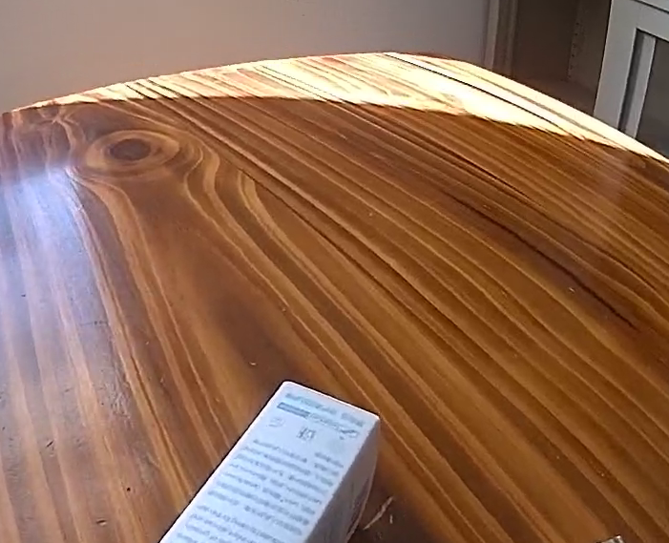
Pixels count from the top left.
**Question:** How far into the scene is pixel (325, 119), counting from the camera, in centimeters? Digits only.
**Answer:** 43.7

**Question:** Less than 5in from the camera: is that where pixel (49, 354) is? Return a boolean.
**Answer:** false

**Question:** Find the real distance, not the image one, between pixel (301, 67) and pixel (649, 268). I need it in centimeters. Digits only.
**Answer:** 40.3

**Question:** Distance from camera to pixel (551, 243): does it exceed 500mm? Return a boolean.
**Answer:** false

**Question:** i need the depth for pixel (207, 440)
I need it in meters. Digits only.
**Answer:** 0.175

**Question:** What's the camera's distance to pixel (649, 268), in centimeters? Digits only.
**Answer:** 30.1

